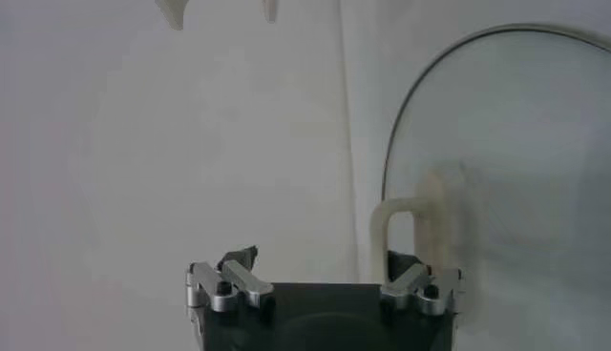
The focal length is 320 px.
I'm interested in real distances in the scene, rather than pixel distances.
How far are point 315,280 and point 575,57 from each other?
402 mm

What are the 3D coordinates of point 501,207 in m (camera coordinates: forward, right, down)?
(0.186, 0.116, 0.018)

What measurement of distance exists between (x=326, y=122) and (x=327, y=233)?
0.533 ft

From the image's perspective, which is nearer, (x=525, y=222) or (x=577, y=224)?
(x=577, y=224)

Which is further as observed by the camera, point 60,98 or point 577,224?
point 60,98

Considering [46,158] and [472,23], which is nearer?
[472,23]

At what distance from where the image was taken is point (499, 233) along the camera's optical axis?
7.47 inches

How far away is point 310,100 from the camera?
1.496 feet

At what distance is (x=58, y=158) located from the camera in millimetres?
424

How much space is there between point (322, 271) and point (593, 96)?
390 mm

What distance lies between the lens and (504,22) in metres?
0.171

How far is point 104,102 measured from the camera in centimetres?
42.7

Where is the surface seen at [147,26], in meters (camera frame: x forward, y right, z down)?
(0.428, -0.220, -0.207)

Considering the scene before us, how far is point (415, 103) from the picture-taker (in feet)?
0.892

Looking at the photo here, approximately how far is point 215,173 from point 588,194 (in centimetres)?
40.1

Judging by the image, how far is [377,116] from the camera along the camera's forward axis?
1.173ft

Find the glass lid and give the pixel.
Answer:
(516, 171)

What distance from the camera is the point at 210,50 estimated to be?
0.439 metres
